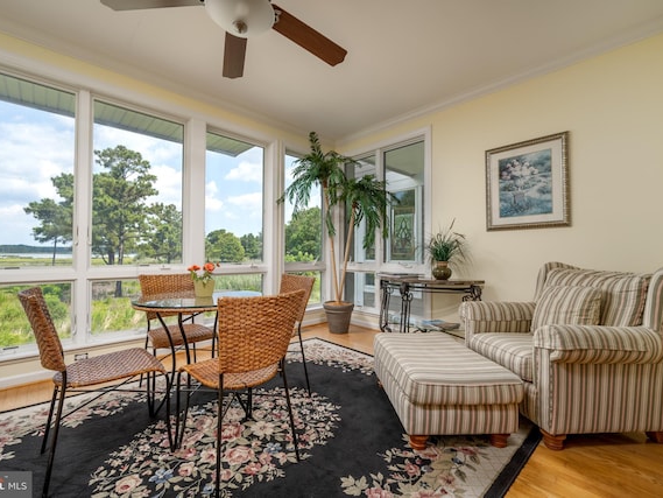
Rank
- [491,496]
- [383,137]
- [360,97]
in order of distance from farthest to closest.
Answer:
1. [383,137]
2. [360,97]
3. [491,496]

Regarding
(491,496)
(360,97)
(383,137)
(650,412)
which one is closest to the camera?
(491,496)

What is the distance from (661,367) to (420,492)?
4.91 feet

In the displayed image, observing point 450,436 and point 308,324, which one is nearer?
point 450,436

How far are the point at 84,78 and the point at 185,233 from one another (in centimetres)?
164

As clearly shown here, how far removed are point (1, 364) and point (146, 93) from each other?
8.77ft

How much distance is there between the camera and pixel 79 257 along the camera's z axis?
277 cm

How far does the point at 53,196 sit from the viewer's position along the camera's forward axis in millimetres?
2679

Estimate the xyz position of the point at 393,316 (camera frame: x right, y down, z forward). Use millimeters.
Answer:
(780, 858, 4004)

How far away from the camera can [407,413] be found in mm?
1681

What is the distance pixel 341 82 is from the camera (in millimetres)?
3273

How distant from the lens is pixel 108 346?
2.90m

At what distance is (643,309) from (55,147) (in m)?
4.50

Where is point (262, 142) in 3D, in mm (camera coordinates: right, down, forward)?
(-929, -1427, 4192)

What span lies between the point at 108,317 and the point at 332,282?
2.85 meters

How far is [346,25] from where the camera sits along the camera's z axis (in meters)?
2.43

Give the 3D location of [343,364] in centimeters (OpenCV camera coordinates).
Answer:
(11, 109, 298)

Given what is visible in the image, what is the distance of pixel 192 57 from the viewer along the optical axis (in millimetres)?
2832

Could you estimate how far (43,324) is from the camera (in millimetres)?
1374

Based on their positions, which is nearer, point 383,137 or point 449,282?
point 449,282

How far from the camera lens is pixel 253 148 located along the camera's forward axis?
417 cm

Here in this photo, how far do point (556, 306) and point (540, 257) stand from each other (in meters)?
1.02
